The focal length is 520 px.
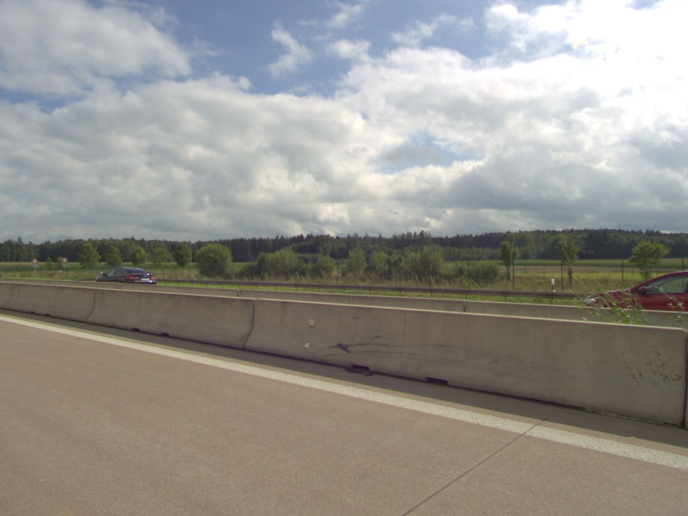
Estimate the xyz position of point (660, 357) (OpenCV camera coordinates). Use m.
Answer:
(2.86, 0.87, 4.78)

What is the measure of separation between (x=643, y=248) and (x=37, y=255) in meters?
81.0

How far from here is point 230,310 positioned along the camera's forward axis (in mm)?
8894

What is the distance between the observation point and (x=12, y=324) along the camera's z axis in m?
12.4

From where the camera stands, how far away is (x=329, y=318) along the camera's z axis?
7.39 m

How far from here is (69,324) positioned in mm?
12155

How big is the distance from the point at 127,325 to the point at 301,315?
16.8 ft

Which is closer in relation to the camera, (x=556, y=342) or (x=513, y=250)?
(x=556, y=342)

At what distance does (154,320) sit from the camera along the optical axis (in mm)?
10384

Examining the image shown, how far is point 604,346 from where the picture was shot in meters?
5.10

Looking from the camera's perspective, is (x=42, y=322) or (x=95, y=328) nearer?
(x=95, y=328)

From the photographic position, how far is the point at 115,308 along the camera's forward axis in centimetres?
1163

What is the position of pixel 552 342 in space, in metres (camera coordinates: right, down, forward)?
(2.15, 0.84, 5.42)

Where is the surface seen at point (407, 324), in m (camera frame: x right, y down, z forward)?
(0.79, 0.81, 6.55)

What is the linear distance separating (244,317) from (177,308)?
1993 mm

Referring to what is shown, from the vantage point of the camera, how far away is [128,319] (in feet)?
36.2

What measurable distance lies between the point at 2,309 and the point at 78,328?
22.2 feet

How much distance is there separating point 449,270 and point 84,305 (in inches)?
2808

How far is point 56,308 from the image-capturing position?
13681mm

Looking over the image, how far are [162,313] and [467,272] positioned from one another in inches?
2663

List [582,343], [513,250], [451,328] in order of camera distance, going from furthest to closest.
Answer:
[513,250], [451,328], [582,343]

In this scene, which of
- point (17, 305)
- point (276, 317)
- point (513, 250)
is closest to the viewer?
point (276, 317)

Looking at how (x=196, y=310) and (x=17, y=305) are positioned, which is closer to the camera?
(x=196, y=310)
